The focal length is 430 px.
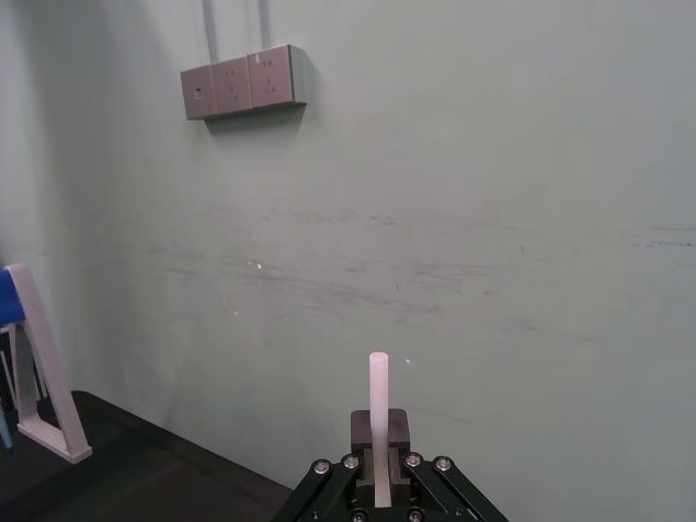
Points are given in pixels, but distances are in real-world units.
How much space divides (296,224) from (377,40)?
330 mm

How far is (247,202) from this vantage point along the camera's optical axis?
0.843 meters

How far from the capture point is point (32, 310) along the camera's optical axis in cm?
57.4

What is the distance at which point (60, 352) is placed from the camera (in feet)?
4.794

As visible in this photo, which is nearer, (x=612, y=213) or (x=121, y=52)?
(x=612, y=213)

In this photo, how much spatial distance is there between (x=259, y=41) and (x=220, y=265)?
0.444 metres

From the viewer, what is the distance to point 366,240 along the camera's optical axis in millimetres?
716

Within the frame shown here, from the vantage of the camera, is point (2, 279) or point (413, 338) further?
point (413, 338)

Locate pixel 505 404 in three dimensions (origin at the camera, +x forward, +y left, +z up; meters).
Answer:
(0.644, -0.239, -0.217)

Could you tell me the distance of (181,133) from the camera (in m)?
0.901

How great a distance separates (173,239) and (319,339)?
434 millimetres

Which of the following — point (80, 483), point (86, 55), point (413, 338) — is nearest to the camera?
point (80, 483)

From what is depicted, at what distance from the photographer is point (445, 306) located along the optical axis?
0.664 m

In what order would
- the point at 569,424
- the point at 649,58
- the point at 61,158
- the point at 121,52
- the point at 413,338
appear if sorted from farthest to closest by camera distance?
the point at 61,158
the point at 121,52
the point at 413,338
the point at 569,424
the point at 649,58

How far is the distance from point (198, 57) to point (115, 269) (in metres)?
0.621

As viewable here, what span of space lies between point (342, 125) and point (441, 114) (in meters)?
0.166

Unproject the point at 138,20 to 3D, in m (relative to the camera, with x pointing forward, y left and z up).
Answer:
(0.900, 0.435, 0.500)

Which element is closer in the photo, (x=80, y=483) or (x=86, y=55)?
(x=80, y=483)

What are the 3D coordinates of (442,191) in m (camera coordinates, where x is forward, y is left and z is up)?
(0.628, -0.137, 0.101)

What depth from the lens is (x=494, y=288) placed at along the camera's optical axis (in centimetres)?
61.7

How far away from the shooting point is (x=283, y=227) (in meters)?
0.808

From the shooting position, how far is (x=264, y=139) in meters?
0.788

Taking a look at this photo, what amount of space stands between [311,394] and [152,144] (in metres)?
0.645
